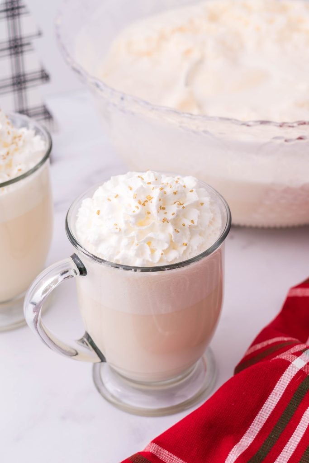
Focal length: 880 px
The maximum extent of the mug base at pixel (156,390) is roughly 7 cm.
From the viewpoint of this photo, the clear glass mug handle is 48 cm away.
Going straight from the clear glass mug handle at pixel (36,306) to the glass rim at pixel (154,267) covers 8 cm.
